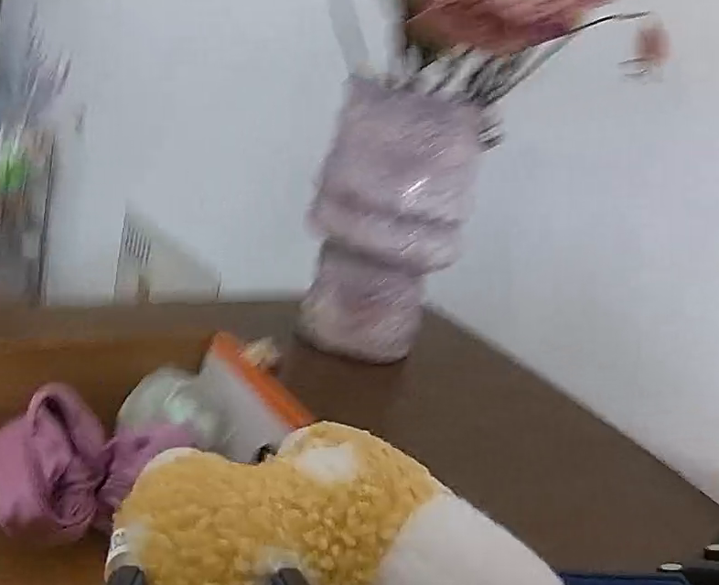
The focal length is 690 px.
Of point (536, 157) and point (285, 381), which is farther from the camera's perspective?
point (536, 157)

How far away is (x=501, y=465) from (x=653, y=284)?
265 millimetres

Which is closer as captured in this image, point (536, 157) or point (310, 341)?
point (310, 341)

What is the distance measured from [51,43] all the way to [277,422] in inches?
79.17

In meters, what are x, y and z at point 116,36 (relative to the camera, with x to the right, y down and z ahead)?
(-0.568, -0.663, 1.559)

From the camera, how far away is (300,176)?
1.048m

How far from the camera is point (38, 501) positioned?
24.5 centimetres

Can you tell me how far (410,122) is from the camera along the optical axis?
0.543 metres

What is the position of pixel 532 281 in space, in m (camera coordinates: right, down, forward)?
(0.191, -0.016, 0.738)

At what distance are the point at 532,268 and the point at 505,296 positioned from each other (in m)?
0.049

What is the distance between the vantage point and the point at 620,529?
1.523ft

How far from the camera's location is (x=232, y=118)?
1180 millimetres

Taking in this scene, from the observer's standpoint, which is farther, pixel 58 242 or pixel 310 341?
pixel 58 242

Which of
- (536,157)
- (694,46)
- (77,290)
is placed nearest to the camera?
(694,46)

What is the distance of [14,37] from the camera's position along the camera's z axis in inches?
88.42

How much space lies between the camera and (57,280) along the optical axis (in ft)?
6.094

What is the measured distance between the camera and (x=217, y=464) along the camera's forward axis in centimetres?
15.9

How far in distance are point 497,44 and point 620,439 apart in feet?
1.311

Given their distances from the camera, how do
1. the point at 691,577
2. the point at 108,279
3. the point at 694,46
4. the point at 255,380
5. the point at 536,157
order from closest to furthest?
the point at 691,577, the point at 255,380, the point at 694,46, the point at 536,157, the point at 108,279

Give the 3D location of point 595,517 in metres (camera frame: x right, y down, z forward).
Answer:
(0.180, 0.156, 0.467)

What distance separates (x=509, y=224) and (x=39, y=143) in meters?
1.567

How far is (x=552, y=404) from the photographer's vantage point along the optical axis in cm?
64.7

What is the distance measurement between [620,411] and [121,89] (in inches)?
53.14
